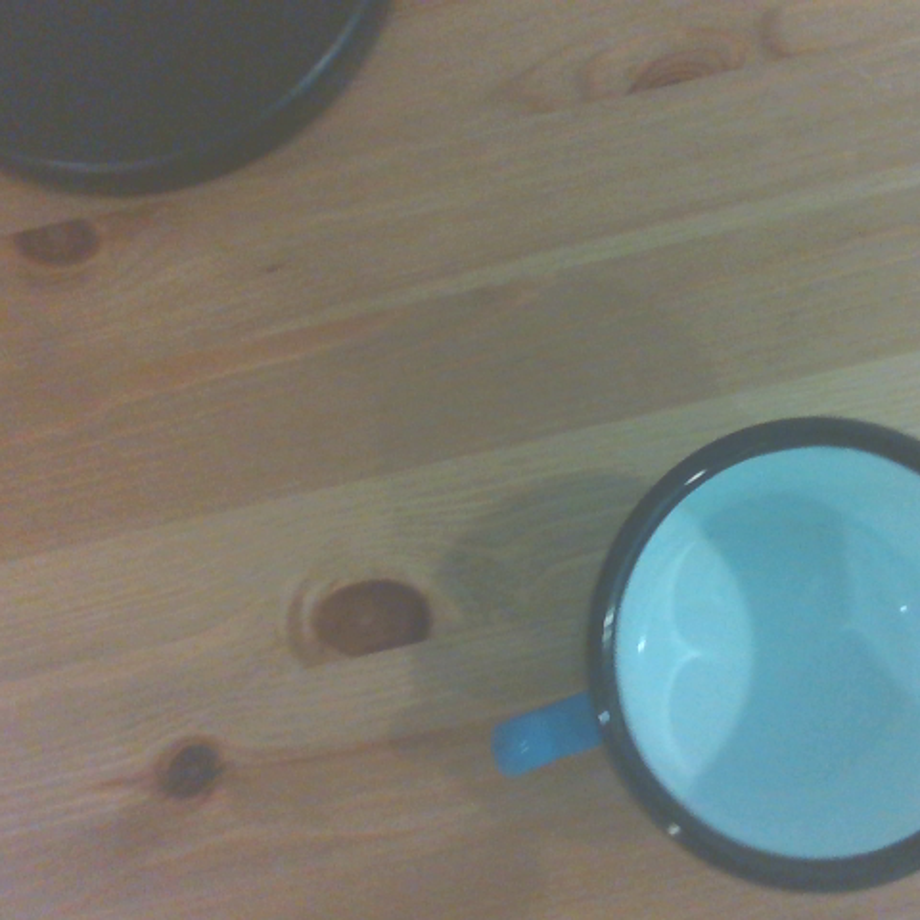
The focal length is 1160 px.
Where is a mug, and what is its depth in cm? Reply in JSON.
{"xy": [825, 652], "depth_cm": 30.2}
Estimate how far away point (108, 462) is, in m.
0.320
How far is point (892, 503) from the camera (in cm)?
26.5
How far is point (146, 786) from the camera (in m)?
0.304
